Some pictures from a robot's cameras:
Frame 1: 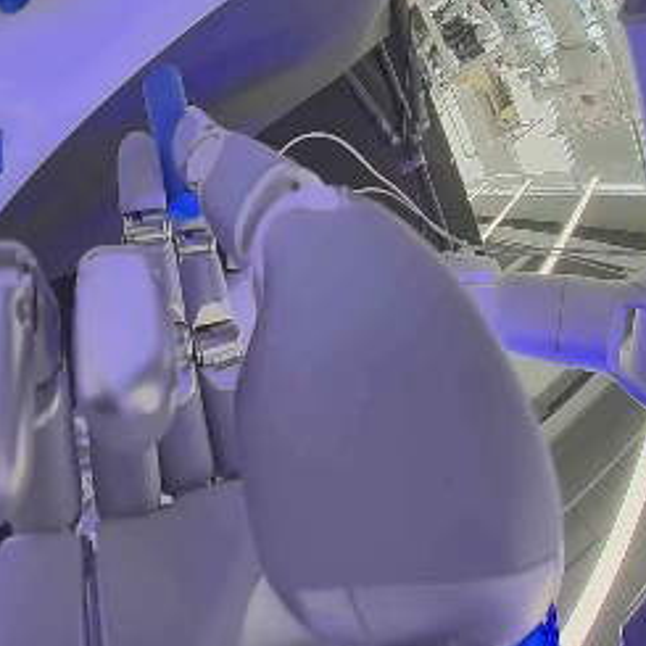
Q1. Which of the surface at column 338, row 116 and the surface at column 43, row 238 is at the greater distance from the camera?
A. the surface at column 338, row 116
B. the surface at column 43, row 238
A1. A. the surface at column 338, row 116

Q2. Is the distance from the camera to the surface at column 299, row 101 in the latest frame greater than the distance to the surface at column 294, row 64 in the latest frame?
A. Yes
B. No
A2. A. Yes

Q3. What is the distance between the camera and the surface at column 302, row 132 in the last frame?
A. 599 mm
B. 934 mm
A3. A. 599 mm

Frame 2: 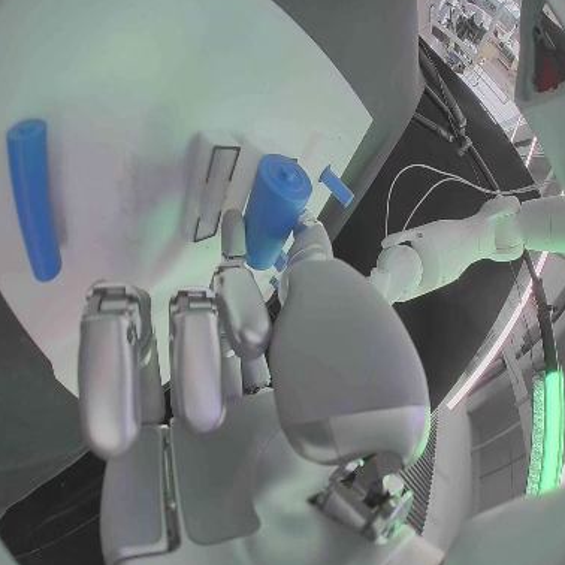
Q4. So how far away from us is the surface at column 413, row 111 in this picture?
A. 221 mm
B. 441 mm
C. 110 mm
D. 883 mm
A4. B. 441 mm

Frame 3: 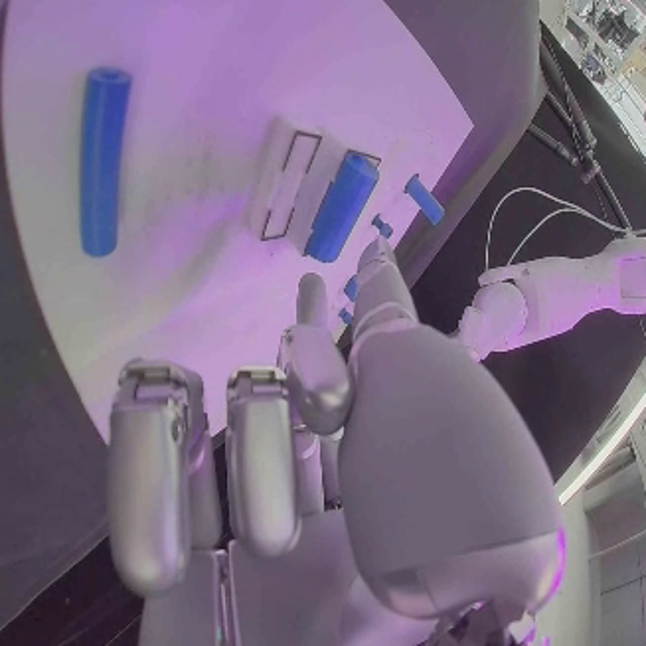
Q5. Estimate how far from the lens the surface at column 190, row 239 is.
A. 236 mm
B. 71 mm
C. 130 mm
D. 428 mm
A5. C. 130 mm

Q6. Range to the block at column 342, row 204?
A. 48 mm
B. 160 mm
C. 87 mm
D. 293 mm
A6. B. 160 mm

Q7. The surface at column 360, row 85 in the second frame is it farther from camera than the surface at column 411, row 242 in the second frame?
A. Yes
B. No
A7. B. No

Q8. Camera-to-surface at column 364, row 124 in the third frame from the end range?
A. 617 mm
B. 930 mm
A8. A. 617 mm

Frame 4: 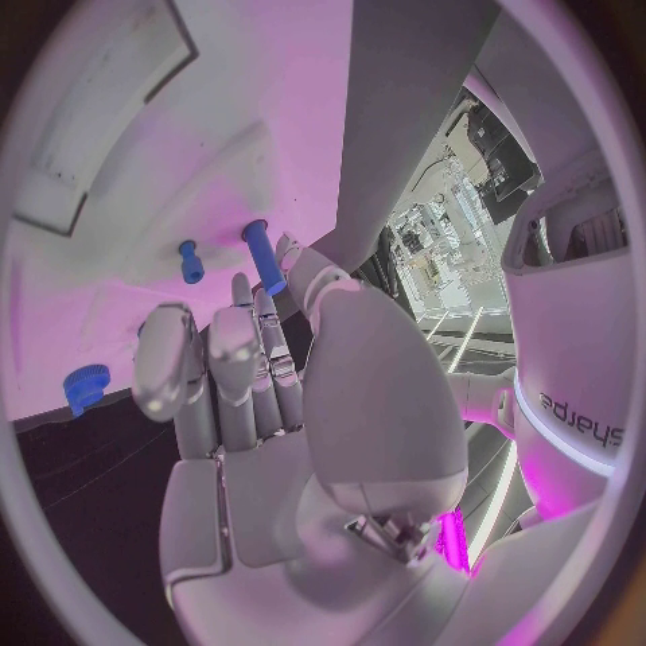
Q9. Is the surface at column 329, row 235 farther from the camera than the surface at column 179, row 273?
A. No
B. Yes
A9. B. Yes

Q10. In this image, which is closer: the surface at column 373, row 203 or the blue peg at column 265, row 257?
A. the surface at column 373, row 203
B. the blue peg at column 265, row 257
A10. B. the blue peg at column 265, row 257

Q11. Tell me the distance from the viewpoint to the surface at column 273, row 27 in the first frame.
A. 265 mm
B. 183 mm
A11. A. 265 mm

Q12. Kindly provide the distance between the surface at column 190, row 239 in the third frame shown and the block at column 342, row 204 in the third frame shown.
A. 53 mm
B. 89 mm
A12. B. 89 mm

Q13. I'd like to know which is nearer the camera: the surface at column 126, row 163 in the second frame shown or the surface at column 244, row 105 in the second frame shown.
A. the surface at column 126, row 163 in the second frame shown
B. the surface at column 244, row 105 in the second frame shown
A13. A. the surface at column 126, row 163 in the second frame shown

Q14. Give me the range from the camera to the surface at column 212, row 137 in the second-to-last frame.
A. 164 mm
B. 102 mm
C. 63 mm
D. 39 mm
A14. B. 102 mm

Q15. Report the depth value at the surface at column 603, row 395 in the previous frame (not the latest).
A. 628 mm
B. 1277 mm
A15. A. 628 mm

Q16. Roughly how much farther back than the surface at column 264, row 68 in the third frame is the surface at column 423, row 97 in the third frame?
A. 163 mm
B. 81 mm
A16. B. 81 mm

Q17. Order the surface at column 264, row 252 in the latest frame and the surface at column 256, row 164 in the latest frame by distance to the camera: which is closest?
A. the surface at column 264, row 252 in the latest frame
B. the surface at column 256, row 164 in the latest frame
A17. B. the surface at column 256, row 164 in the latest frame

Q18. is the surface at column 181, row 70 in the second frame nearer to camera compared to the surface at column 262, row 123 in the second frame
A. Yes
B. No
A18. A. Yes

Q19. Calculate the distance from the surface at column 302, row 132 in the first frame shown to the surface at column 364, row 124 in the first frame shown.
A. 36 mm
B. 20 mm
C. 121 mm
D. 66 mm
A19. C. 121 mm

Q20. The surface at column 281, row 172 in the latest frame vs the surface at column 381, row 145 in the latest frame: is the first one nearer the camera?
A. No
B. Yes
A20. B. Yes

